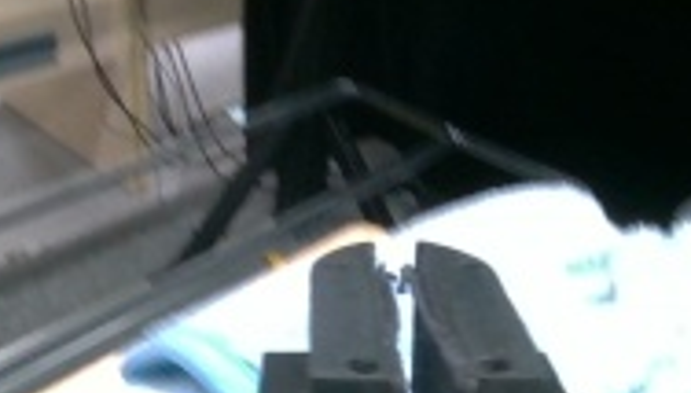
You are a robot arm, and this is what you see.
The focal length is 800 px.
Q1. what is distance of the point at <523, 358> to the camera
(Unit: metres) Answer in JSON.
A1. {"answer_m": 0.08}

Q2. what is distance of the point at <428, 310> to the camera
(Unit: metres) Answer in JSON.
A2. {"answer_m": 0.09}

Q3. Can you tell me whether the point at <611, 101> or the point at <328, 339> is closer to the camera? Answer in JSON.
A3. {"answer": "point at <328, 339>"}

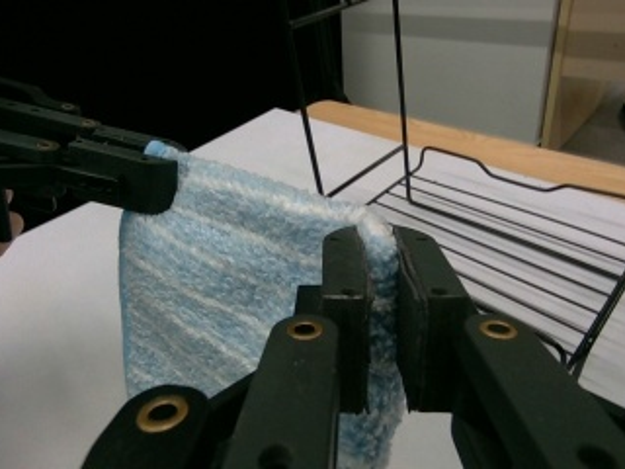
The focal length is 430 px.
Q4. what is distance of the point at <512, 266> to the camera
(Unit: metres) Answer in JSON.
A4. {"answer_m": 0.32}

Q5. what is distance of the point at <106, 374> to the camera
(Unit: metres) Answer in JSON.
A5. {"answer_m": 0.32}

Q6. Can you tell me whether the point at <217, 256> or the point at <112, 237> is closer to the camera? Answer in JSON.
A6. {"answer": "point at <217, 256>"}

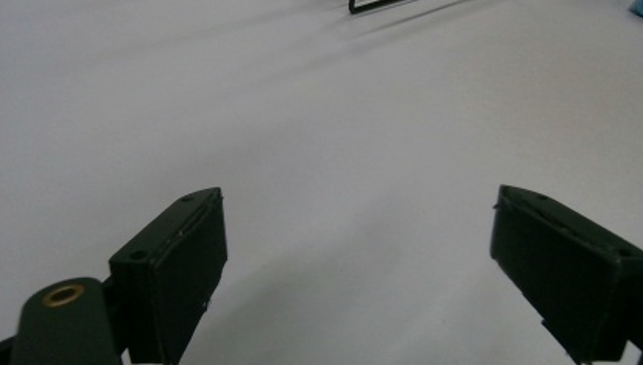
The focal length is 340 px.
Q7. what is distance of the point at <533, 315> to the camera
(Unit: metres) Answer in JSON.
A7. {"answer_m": 0.13}

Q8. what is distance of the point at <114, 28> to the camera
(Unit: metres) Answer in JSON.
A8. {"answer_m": 0.22}

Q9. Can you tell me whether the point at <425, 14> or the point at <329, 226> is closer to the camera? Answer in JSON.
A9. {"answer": "point at <329, 226>"}

